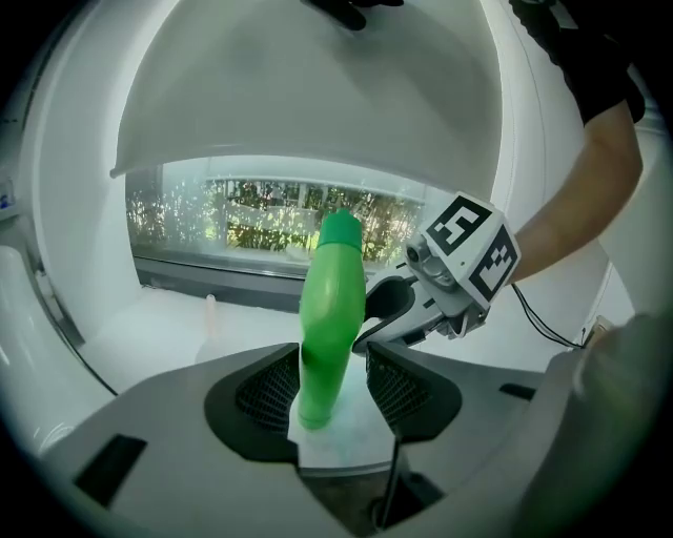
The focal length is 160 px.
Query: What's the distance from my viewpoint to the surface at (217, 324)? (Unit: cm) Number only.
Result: 27.6
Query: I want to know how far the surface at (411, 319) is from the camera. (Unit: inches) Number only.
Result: 5.3
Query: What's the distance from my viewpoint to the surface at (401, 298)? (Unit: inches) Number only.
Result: 7.1
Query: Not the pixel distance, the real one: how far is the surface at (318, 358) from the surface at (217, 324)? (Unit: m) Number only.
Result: 0.310
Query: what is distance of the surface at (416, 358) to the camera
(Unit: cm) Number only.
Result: 6.6
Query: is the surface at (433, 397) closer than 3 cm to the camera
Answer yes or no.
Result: No
